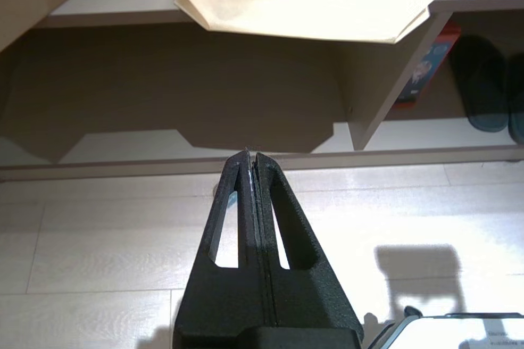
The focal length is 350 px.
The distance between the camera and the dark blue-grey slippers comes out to 29.9 in.
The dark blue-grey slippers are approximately 4.1 in in width.
